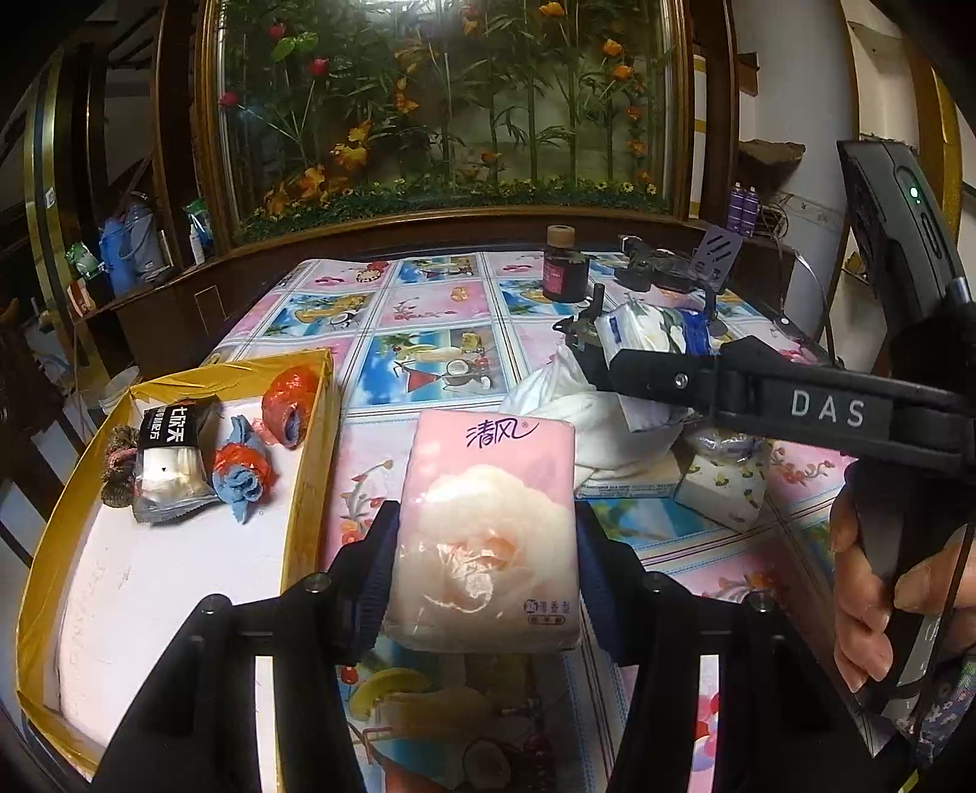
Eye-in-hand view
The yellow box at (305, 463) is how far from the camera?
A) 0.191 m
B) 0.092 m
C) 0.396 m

A

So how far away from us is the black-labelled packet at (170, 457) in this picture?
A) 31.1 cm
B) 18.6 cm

B

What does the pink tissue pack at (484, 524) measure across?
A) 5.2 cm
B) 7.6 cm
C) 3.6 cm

A

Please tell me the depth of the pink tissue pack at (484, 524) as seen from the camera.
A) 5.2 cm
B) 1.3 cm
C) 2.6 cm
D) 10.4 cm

D

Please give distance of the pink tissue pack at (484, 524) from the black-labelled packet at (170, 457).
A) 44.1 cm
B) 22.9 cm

B

